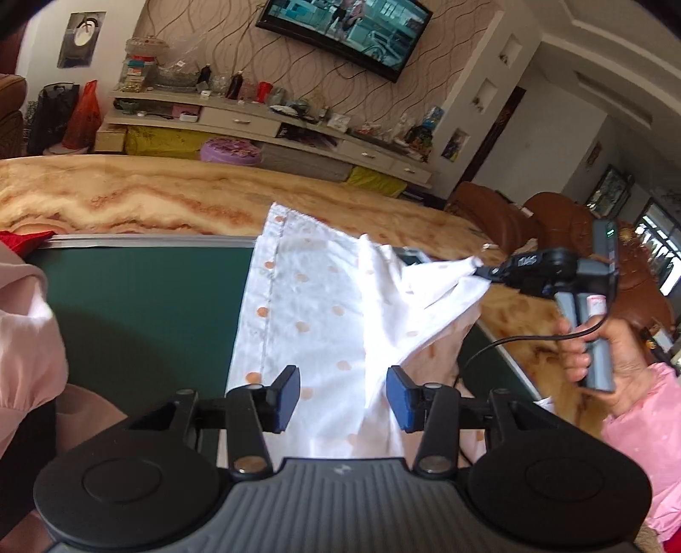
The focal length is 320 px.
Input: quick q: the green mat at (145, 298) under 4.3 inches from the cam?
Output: no
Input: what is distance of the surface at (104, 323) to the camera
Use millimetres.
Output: 193 millimetres
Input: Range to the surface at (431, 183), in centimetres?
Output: 269.0 centimetres
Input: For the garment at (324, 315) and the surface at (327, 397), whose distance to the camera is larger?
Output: the garment at (324, 315)
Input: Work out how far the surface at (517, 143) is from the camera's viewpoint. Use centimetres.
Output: 337.8 centimetres
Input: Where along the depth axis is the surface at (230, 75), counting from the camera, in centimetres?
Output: 149.9 centimetres
